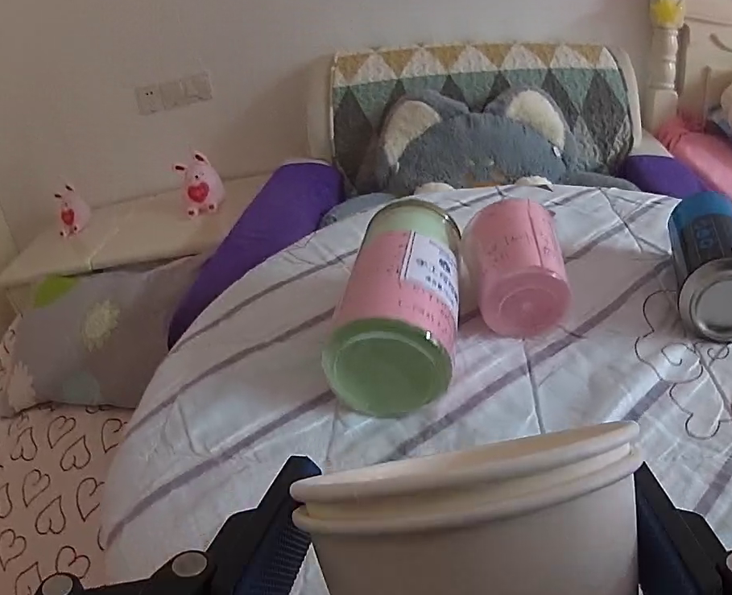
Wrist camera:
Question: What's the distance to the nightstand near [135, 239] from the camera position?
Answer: That's 120.4 cm.

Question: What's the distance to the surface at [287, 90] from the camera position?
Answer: That's 123.1 cm.

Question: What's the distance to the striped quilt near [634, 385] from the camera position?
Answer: That's 24.1 cm.

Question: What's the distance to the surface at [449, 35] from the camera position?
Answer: That's 109.1 cm.

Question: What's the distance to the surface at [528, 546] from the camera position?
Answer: That's 6.3 cm.

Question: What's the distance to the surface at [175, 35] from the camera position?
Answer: That's 117.5 cm.

